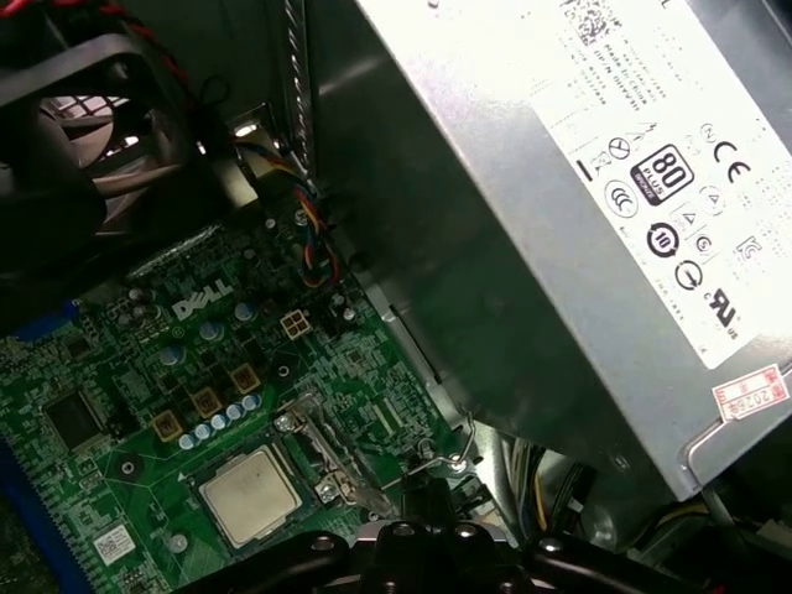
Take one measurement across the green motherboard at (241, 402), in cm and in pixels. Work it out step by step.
Actual size ≈ 15.9 cm
Edges: (49, 511), (384, 323)
Size in pixels = √((384 − 49)² + (511 − 323)²) = 384 px
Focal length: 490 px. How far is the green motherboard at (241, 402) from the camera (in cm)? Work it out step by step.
Depth = focal length × actual size ÷ size in pixels = 490 × 15.9 ÷ 384 = 20.3 cm
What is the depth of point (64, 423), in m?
0.202
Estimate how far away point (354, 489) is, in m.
0.214
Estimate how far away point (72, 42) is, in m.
0.085
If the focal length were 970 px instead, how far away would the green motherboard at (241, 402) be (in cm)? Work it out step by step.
Depth = focal length × actual size ÷ size in pixels = 970 × 15.9 ÷ 384 = 40.2 cm
